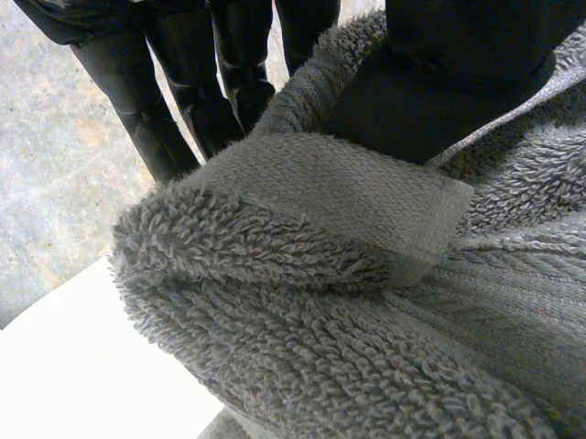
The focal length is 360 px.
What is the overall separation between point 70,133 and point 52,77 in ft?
0.231

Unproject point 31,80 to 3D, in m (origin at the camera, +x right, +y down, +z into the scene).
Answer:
(-0.332, -0.179, 0.450)

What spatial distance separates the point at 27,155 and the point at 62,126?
0.058 meters

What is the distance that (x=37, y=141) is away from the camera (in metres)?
0.467

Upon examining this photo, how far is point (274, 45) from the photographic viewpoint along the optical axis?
54.4 centimetres

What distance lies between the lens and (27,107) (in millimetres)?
455

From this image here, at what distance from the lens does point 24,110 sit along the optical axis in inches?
17.88

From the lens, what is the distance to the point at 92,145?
1.606ft

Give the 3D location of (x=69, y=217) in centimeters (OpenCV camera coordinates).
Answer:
(-31.4, -0.7, 49.9)

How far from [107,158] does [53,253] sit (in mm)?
155

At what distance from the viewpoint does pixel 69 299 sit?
43.9 centimetres

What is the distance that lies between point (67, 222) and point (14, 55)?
0.217 m

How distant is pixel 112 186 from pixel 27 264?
15.8 cm

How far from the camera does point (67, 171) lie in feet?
1.596

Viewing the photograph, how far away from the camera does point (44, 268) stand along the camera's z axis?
502 millimetres

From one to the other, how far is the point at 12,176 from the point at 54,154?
5.8 centimetres

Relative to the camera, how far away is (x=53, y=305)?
44.8 centimetres

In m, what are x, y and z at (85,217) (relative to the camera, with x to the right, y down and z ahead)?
(-0.295, -0.008, 0.506)
